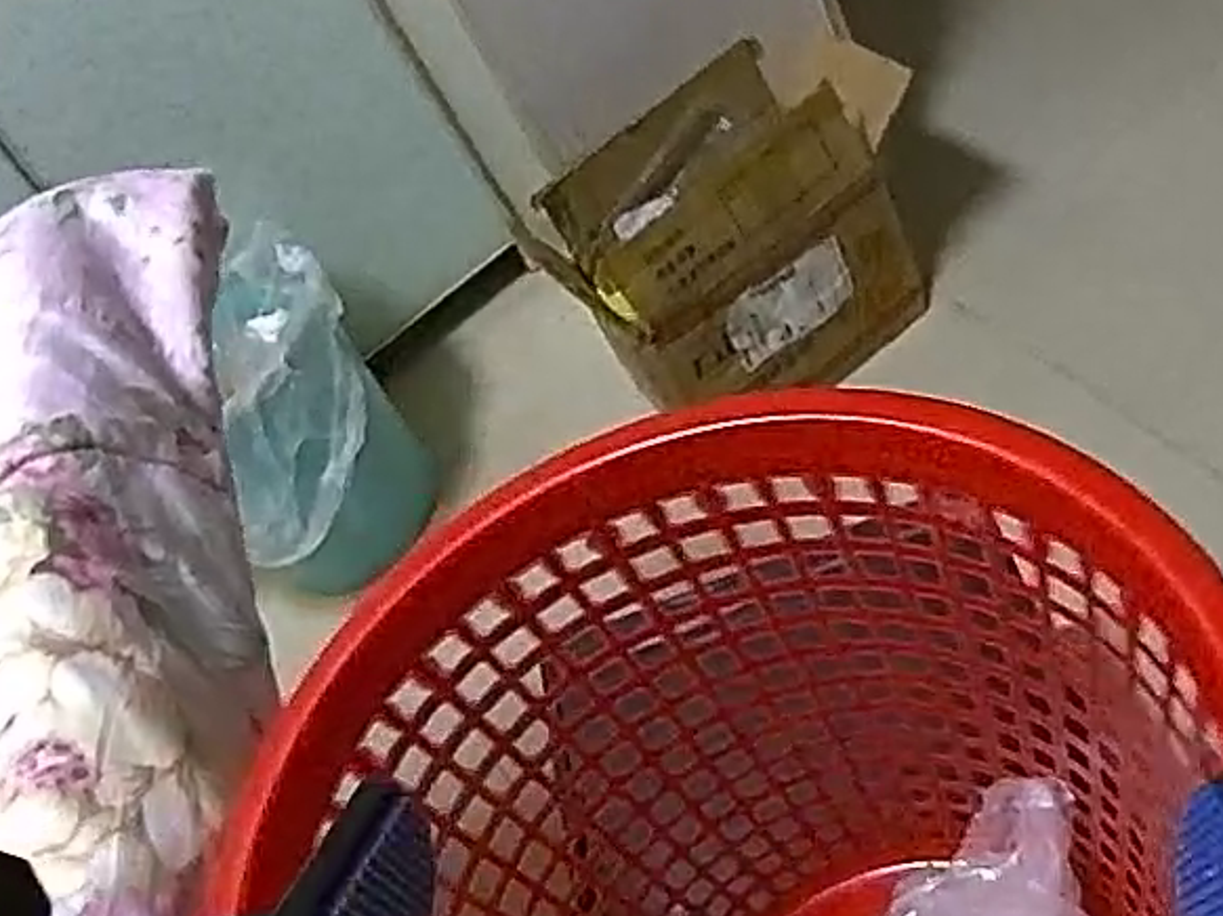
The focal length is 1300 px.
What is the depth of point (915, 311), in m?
1.208
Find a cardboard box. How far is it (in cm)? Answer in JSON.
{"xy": [730, 240], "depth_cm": 105.0}
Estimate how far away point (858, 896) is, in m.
0.377
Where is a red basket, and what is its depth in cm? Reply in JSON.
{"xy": [730, 669], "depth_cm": 31.0}
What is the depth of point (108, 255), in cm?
45.4
